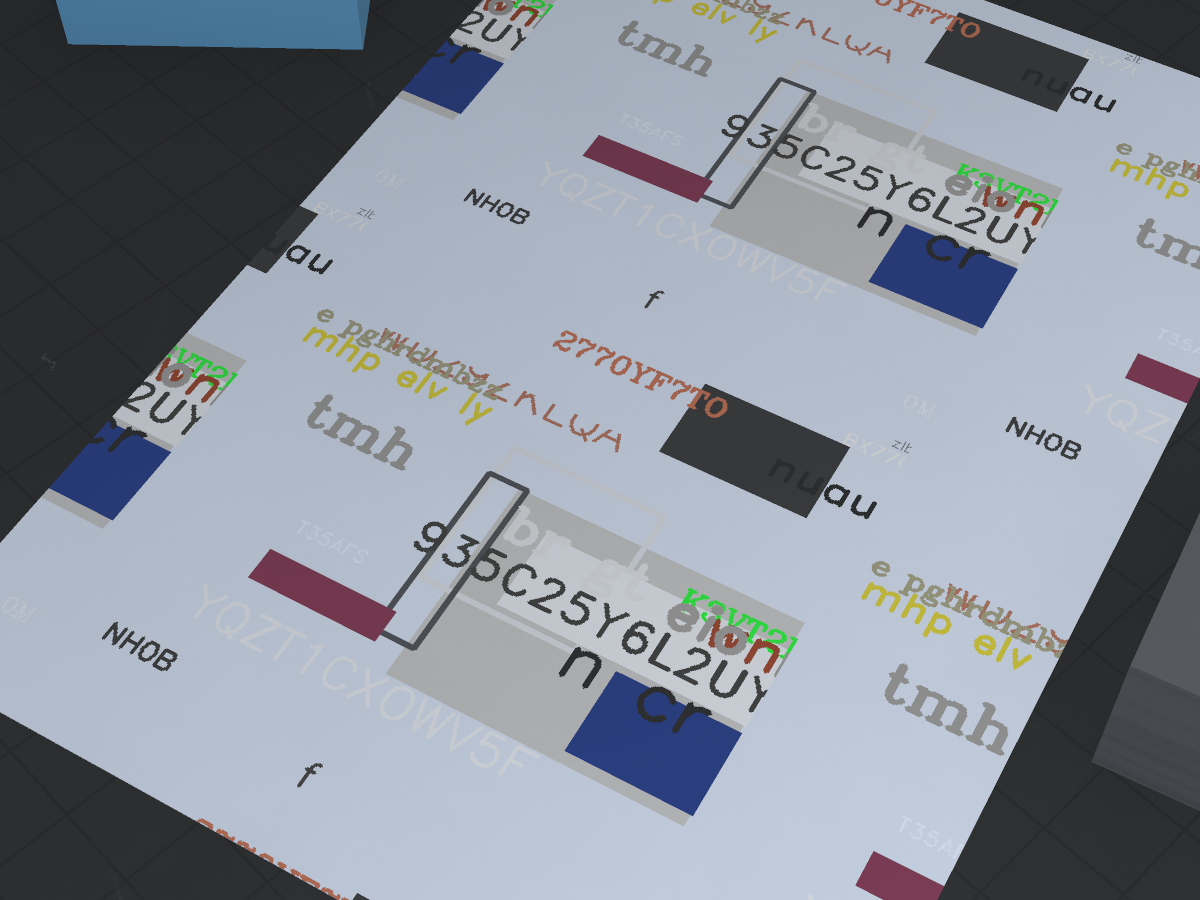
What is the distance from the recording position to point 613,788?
0.409 meters

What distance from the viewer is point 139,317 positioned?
482 millimetres

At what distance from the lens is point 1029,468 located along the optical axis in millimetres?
455

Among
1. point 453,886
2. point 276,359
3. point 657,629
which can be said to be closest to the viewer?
point 453,886

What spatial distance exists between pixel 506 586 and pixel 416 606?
2.0cm

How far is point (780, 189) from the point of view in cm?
50.5

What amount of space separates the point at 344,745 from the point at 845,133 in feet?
0.677

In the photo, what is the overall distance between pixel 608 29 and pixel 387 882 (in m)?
0.244

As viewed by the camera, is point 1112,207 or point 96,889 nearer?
point 96,889

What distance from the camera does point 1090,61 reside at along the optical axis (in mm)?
531

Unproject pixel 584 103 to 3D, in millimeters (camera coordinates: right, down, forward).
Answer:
(-4, -88, 523)

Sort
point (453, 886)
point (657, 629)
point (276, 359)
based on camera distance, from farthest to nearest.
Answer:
point (276, 359) > point (657, 629) > point (453, 886)

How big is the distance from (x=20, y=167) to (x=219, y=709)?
0.167 meters

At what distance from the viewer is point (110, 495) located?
451mm

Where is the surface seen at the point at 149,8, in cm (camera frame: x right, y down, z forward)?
(-11.5, -11.3, 52.6)

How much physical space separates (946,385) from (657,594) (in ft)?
0.287

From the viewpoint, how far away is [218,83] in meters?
0.528

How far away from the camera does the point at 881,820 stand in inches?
15.92

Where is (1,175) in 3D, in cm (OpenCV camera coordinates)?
(-14.8, -6.8, 50.9)

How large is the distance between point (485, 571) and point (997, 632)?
10.9 centimetres

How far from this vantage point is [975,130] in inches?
20.34

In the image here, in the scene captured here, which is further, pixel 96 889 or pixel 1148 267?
pixel 1148 267

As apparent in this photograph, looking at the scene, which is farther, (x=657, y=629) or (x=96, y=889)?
(x=657, y=629)
